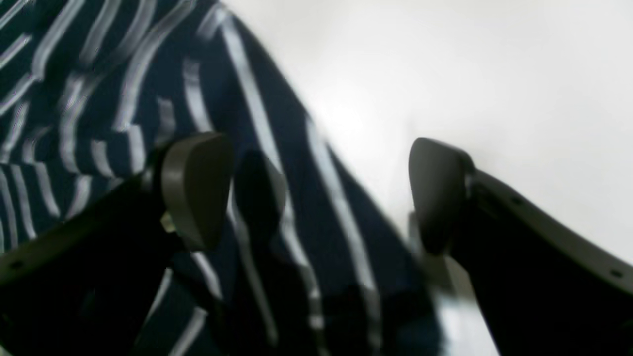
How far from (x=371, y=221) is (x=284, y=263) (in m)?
0.05

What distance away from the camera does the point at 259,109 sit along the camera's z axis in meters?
0.15

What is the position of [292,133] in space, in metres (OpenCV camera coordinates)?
(-0.013, -0.024, 0.145)

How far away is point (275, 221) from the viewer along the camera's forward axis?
0.479 ft

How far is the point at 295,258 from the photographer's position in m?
0.14

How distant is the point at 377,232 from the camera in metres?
0.13

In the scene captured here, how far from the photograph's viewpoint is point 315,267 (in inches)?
5.49

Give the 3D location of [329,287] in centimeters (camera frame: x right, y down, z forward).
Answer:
(0.6, 5.5, 13.7)

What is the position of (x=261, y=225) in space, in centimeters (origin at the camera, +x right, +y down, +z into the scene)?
(-3.0, 2.5, 14.7)

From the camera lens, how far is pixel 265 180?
0.15m

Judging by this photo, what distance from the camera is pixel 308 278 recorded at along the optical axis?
14.0 cm

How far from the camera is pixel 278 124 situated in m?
0.15

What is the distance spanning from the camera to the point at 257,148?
14.9cm

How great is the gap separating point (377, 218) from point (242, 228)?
2.84 inches

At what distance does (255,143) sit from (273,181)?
24 millimetres
